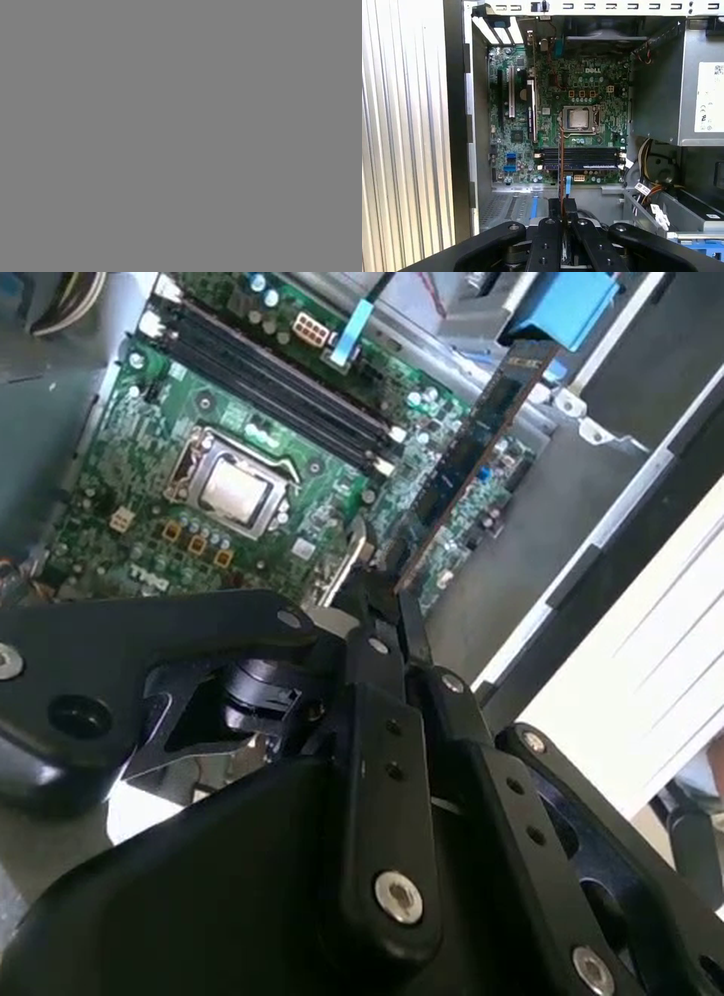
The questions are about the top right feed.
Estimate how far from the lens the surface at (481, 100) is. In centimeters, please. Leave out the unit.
34.9
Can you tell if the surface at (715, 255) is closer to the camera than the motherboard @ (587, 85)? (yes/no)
yes
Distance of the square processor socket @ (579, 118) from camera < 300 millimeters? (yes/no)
no
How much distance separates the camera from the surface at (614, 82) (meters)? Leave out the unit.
0.388
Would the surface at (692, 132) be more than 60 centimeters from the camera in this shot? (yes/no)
no
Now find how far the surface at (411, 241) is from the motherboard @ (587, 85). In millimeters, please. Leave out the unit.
456
